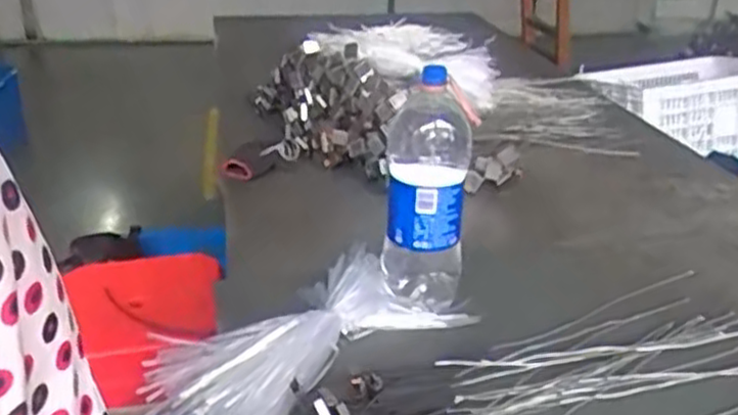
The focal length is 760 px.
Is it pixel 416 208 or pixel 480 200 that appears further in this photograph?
pixel 480 200

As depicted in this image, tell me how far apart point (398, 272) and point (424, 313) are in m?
0.07

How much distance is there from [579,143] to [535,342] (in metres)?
0.86

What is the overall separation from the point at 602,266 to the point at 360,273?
0.41 metres

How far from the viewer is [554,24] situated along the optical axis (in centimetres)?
261.0

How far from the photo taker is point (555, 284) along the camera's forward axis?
1.26 metres

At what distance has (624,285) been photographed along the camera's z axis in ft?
3.70

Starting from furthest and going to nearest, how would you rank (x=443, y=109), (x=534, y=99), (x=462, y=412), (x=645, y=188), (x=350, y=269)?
1. (x=534, y=99)
2. (x=645, y=188)
3. (x=350, y=269)
4. (x=443, y=109)
5. (x=462, y=412)

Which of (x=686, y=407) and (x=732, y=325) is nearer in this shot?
(x=686, y=407)

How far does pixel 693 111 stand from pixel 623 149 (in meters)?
0.76

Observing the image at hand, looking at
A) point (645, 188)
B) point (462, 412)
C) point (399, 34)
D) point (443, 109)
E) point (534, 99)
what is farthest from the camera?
point (399, 34)

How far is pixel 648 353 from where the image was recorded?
931mm

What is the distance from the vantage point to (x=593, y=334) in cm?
96.3

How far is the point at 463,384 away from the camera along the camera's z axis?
2.835 feet

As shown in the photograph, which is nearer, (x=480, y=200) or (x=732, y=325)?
(x=732, y=325)

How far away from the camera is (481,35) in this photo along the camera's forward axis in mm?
2683

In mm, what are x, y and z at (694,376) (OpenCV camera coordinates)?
(393, 204, 916)

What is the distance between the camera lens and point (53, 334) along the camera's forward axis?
259 mm

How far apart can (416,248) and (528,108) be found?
94.2 centimetres

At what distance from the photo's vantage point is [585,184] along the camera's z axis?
1.60 metres

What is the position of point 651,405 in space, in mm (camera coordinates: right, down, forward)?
(324, 227, 871)

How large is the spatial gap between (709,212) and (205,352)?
881 mm

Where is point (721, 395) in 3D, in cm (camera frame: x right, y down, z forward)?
(41.2, 22.0, 88.8)
